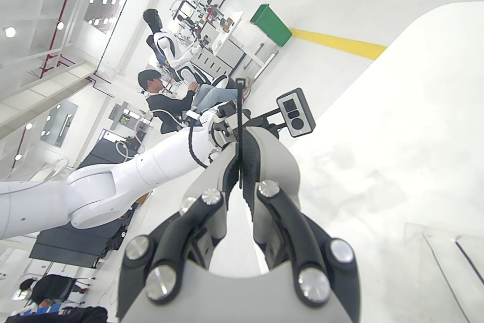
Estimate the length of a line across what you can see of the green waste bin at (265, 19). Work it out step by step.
Real size ≈ 48.7 cm
Edge pixels: (256, 11), (289, 38)
Size in the image = √((289 - 256)² + (38 - 11)²) = 43 px
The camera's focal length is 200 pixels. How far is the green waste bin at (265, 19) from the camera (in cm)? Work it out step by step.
Distance from the camera = focal length × real size / size in the image = 200 × 48.7 / 43 = 226.5 cm
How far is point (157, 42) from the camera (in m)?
2.437
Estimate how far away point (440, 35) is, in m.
0.346
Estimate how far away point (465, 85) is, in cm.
28.3
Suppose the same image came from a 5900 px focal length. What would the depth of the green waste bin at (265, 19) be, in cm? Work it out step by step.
Distance from the camera = focal length × real size / size in the image = 5900 × 48.7 / 43 = 6682.1 cm
